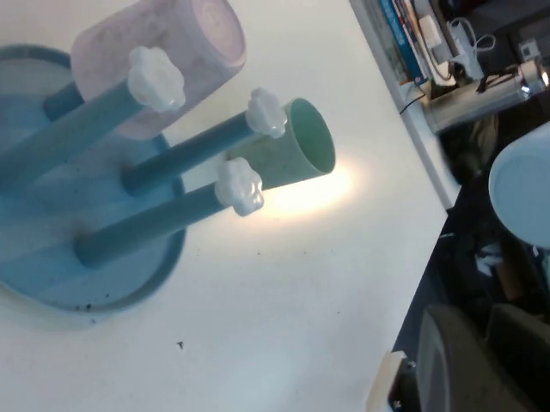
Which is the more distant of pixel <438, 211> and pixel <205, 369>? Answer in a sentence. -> Pixel <438, 211> sits farther back.
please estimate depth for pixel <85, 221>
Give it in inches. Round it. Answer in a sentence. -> It's 14 inches away.
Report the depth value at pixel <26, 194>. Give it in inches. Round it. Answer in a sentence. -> I'd estimate 13 inches.
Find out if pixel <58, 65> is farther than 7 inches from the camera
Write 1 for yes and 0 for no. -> 1
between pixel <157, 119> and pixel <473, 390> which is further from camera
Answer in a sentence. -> It's pixel <157, 119>.
